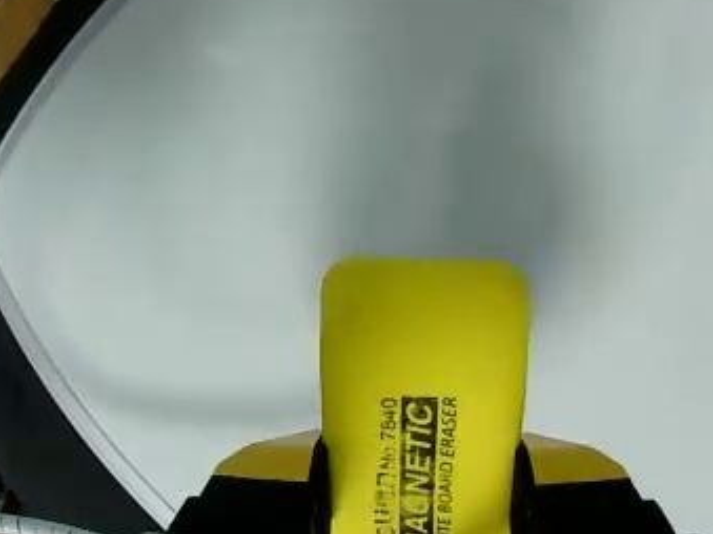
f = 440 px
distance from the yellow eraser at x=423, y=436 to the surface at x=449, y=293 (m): 0.031
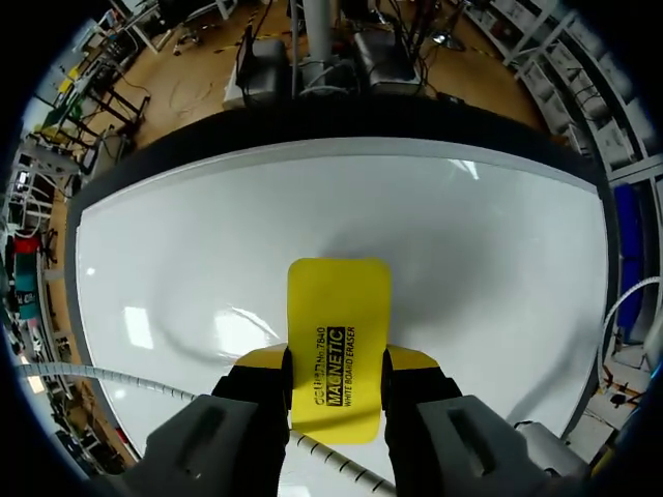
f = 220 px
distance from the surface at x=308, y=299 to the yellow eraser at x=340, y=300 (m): 0.014
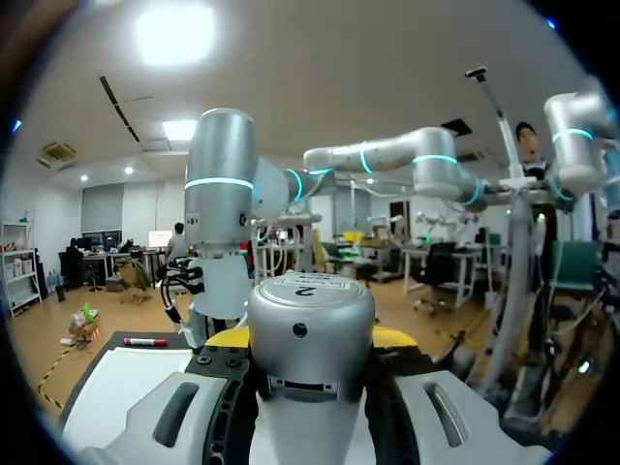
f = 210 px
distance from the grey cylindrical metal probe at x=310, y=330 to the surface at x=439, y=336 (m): 2.170
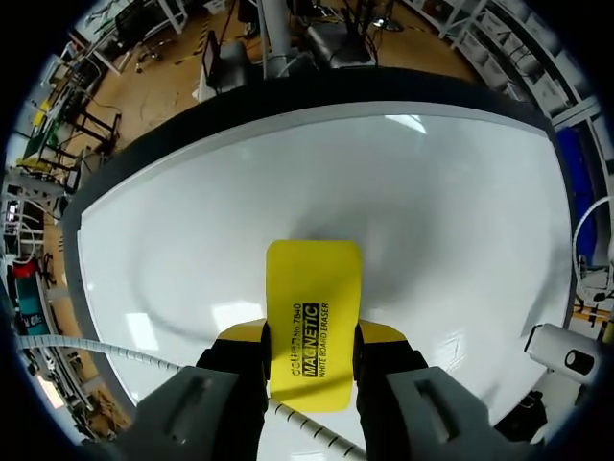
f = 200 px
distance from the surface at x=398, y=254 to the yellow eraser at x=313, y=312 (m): 0.085
